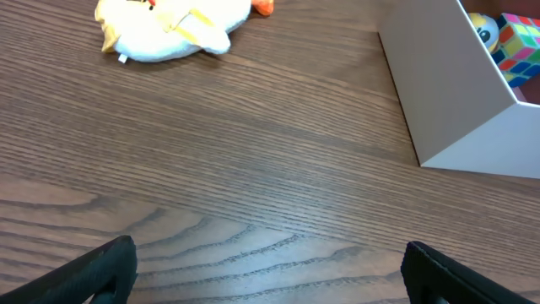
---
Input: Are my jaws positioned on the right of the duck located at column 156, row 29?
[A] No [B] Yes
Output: B
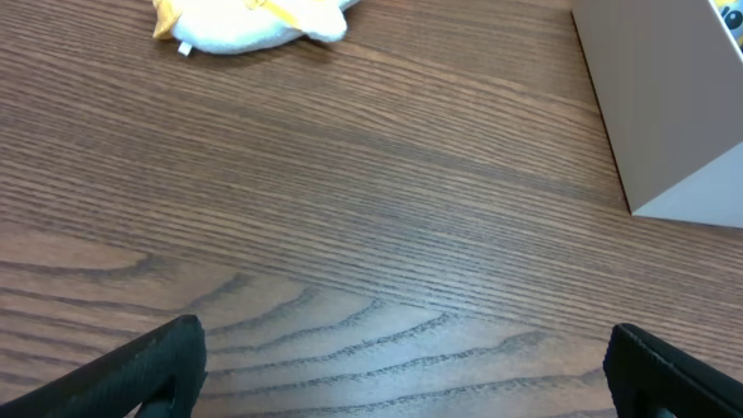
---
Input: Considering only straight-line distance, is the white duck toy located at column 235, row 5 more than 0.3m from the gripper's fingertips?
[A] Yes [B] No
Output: B
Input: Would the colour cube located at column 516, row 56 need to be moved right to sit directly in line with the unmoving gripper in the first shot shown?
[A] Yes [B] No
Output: B
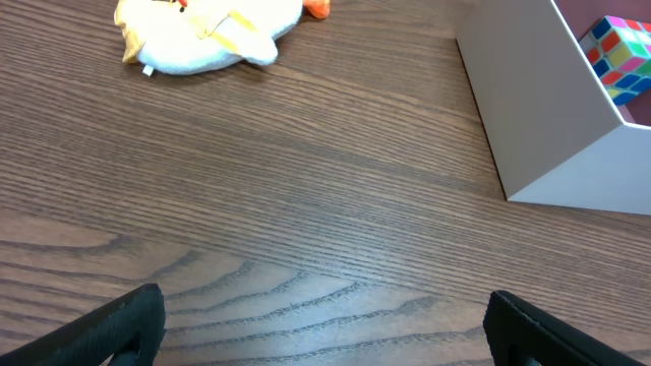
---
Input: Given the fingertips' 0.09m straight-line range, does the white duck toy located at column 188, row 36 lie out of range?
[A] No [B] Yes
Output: B
